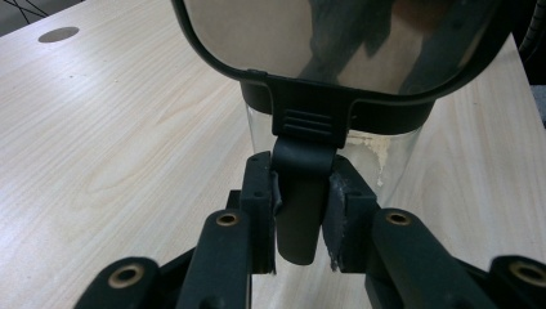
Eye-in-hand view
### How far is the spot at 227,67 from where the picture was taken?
73 mm, roughly.

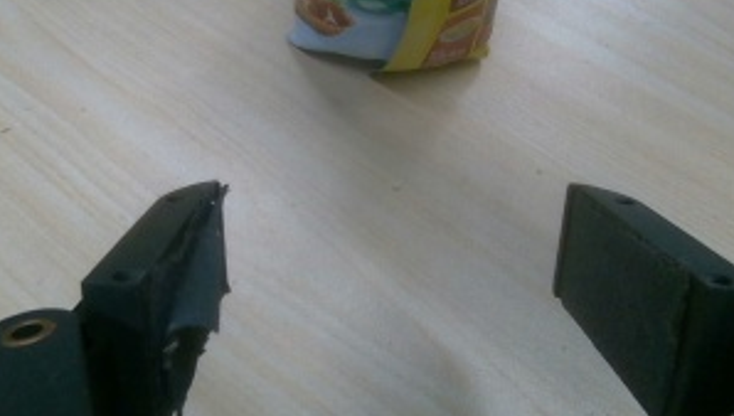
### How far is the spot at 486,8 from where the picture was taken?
159 mm, roughly.

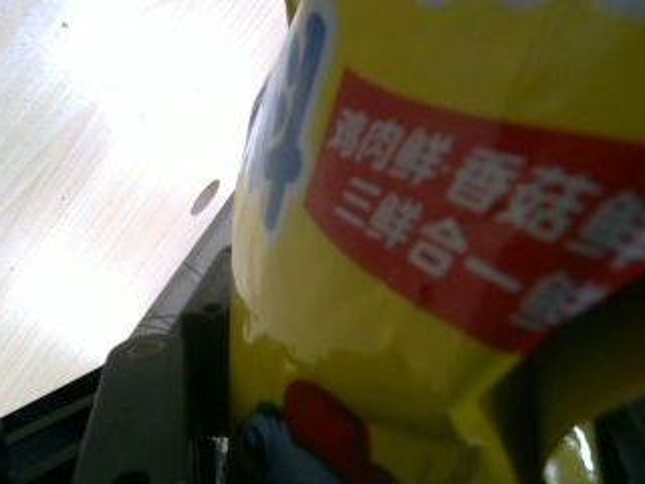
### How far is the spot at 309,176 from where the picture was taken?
62 mm, roughly.

